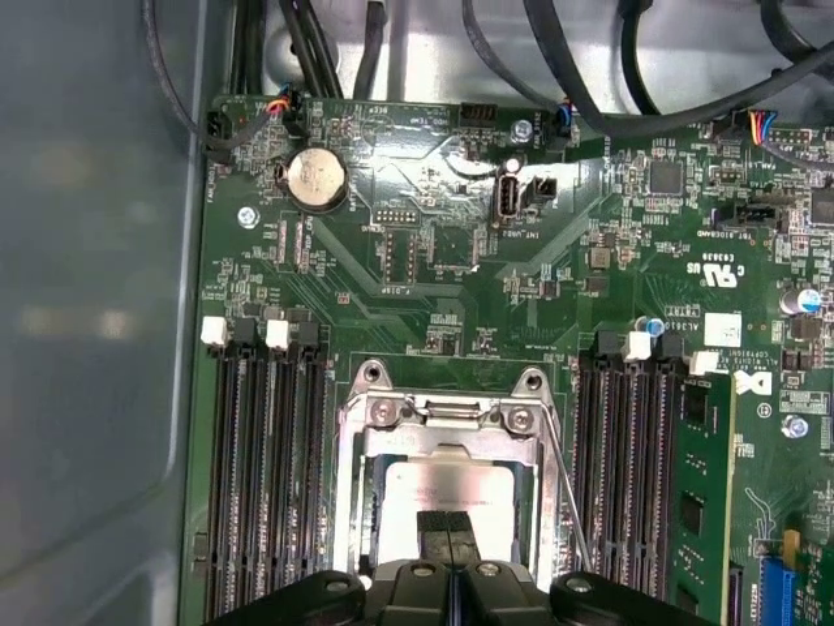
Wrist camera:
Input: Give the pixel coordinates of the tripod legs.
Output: I'd need a view that shows the tripod legs, and this one doesn't.
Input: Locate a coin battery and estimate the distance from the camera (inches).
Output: (316, 178), 7in
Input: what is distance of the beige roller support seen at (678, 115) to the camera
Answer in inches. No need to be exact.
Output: This photo doesn't show any beige roller support.
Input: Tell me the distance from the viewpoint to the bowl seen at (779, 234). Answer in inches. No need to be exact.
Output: I can't answer that: there isn't a bowl in the photo.
